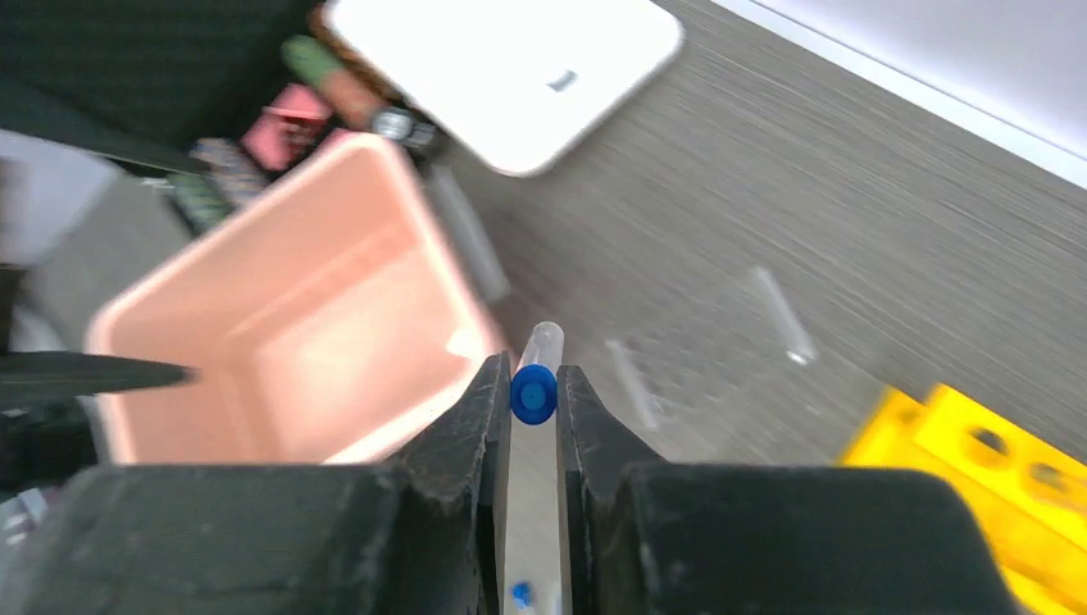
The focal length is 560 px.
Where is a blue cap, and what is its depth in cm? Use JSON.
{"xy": [533, 387], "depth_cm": 12.8}
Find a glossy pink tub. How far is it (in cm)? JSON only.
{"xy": [314, 306], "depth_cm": 54.1}
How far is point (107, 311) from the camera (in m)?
0.43
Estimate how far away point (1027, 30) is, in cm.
36.1
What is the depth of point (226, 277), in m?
0.46
